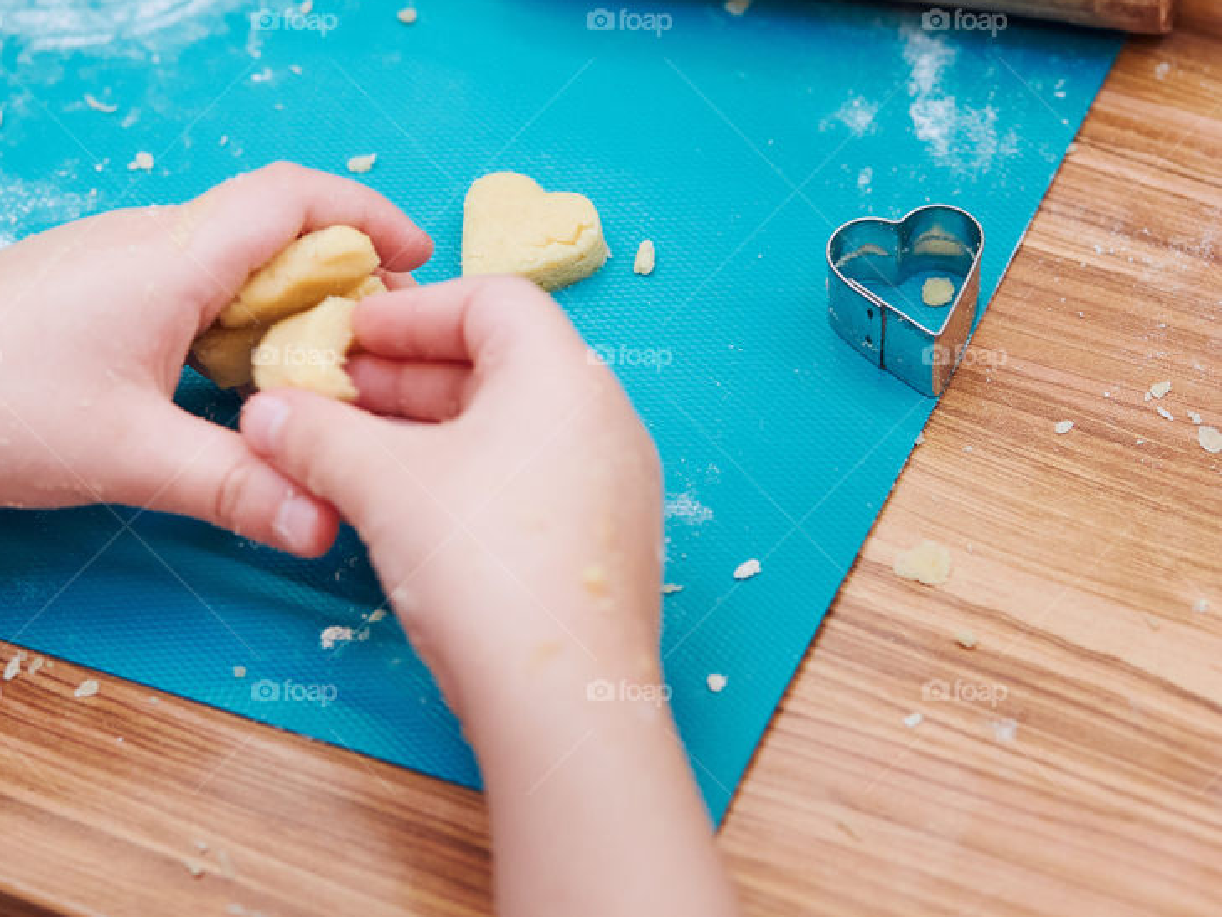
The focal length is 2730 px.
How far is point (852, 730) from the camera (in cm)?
52.6
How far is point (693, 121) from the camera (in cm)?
62.1
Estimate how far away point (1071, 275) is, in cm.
57.9
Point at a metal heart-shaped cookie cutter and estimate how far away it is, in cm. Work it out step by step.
Pixel: (899, 264)
Edge pixels: (906, 213), (907, 383)
Apparent span = √((907 − 906)² + (383 − 213)²) = 170 px
Actual span ≈ 3.6 cm
Distance = focal length × actual span / apparent span = 2730 × 3.6 / 170 = 57.8 cm
